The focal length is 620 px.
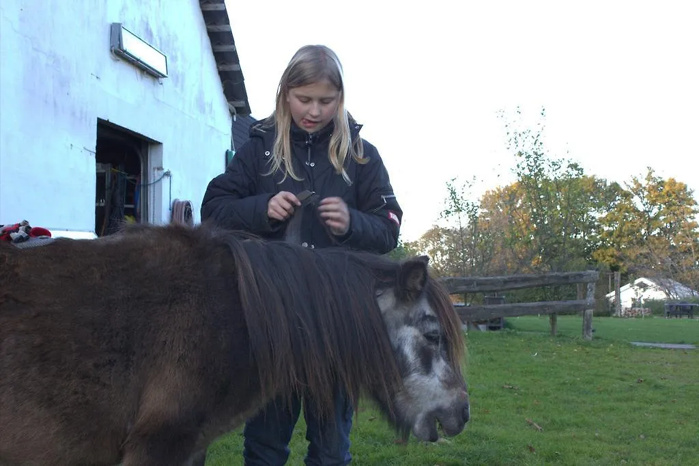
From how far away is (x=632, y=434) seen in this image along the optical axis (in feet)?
19.1

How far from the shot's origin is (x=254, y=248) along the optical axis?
2584 mm

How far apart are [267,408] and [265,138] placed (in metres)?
1.29

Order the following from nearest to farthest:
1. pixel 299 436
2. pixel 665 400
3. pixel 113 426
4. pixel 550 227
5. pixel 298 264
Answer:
pixel 113 426
pixel 298 264
pixel 299 436
pixel 665 400
pixel 550 227

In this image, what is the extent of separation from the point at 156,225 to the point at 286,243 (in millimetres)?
554

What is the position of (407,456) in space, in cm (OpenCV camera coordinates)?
(46, 175, 486)

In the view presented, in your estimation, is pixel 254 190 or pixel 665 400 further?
pixel 665 400

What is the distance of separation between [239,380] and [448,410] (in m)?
0.89

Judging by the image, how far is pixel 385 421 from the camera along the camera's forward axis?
110 inches

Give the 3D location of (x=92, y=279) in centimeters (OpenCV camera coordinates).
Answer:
(-93, 17, 225)

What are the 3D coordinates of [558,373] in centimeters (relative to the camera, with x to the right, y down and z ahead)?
(295, 199, 878)

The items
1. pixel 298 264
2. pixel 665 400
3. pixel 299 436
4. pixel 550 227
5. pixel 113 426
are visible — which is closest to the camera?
pixel 113 426

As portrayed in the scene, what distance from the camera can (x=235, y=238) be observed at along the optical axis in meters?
2.59

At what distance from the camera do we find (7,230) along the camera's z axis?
2570 millimetres

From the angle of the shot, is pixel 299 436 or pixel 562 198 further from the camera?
pixel 562 198

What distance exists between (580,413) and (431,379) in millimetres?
4647

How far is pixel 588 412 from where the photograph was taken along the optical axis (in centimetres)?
669

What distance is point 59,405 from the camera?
81.9 inches

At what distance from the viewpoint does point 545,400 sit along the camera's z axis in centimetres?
714

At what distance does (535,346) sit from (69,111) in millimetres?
8632

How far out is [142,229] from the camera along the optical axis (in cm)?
258

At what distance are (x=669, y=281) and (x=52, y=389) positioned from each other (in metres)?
47.4

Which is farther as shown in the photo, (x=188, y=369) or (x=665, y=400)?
(x=665, y=400)
